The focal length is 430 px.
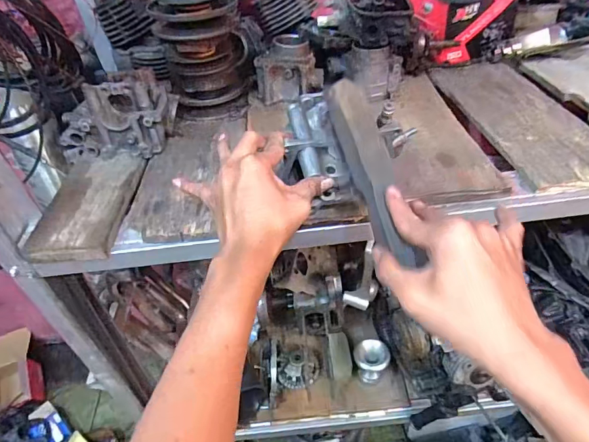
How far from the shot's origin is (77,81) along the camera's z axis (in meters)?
0.633

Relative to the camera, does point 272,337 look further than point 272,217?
Yes

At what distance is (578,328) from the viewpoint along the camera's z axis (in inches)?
35.19

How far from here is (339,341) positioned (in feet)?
3.273

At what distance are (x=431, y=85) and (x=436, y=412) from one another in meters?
0.633

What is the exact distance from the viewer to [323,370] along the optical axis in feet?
3.199

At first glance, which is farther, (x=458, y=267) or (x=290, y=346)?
(x=290, y=346)

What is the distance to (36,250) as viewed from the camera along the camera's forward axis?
0.511 meters

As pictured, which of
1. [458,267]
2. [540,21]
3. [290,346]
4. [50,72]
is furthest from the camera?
[290,346]

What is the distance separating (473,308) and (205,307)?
0.196 meters

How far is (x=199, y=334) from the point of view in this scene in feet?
1.057

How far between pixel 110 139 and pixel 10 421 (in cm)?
125.8

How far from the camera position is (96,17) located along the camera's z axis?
787 millimetres

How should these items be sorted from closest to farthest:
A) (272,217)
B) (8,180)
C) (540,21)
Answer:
(272,217)
(8,180)
(540,21)

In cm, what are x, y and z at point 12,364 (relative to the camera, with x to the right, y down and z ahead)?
(-95.5, 48.5, 144.5)

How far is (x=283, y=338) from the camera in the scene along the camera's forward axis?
3.496 ft

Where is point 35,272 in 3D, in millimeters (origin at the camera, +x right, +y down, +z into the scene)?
(-331, 66, 546)

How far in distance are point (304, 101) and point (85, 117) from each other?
1.181 feet

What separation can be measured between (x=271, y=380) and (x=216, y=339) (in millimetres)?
701

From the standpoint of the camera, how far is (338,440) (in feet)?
3.675

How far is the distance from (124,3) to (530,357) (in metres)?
0.812

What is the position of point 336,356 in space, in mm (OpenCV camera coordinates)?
(96, 312, 985)

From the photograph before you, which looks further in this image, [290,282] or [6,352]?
[6,352]
